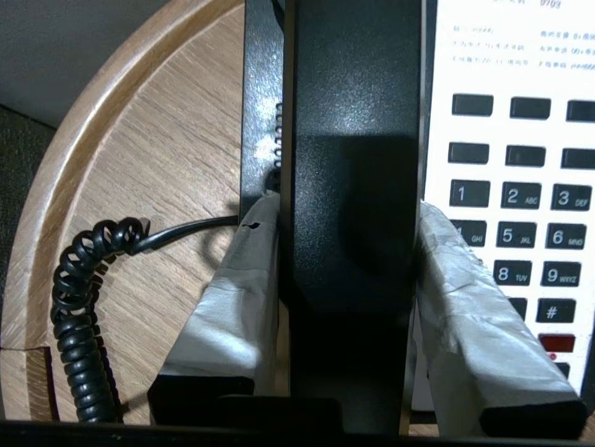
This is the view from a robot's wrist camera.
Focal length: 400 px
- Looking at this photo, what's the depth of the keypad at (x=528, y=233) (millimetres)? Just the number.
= 154
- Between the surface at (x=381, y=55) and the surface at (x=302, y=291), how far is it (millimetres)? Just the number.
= 68
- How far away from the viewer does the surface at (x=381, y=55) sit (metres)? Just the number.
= 0.109
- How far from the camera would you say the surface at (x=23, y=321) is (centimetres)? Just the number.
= 19.3
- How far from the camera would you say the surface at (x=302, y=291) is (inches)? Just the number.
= 4.5
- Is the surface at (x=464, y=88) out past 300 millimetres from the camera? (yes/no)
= No
